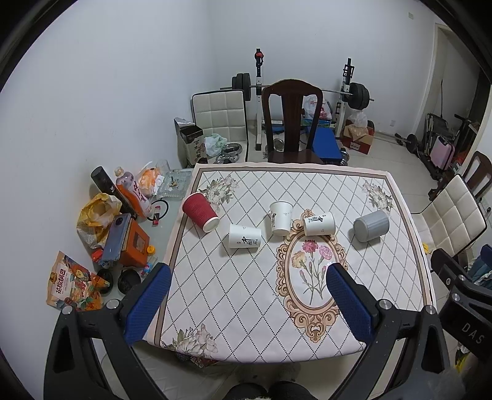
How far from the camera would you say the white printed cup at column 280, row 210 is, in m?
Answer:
0.558m.
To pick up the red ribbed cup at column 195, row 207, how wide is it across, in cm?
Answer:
7.5cm.
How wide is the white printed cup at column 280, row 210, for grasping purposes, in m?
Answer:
0.064m.
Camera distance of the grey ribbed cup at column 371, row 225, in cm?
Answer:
48.4cm.
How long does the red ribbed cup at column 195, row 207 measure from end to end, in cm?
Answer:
13.3cm.
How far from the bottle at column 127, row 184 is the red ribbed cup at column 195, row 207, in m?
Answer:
0.248m.
